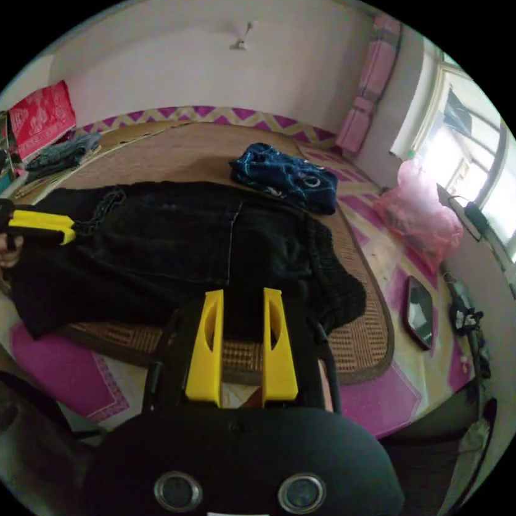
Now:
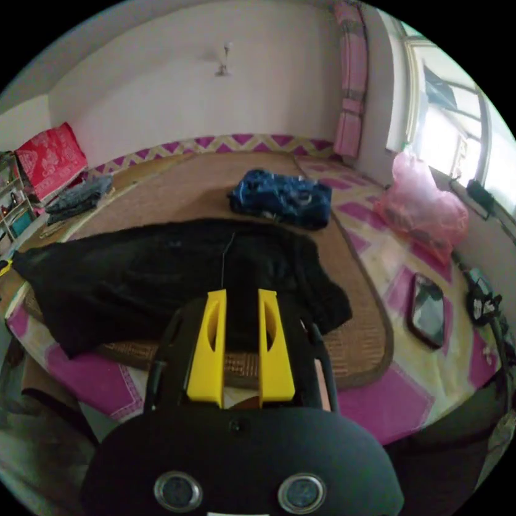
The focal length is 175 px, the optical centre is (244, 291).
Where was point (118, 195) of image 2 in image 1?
[104, 154]
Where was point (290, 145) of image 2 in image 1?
[292, 128]
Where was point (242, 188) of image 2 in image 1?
[248, 159]
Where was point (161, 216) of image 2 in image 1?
[151, 176]
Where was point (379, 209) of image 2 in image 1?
[379, 208]
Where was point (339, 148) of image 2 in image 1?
[341, 141]
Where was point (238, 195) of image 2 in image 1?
[243, 165]
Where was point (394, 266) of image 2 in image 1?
[390, 265]
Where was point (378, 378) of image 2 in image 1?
[381, 374]
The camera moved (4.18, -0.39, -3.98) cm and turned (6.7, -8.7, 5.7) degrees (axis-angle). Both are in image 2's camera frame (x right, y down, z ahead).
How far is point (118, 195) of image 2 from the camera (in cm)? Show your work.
Same point in image 1: (104, 154)
Lens distortion: too large to triangulate
Estimated depth ≈ 72.9 cm
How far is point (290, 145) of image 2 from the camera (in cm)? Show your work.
Same point in image 1: (292, 128)
Lens distortion: too large to triangulate
Estimated depth ≈ 140.0 cm
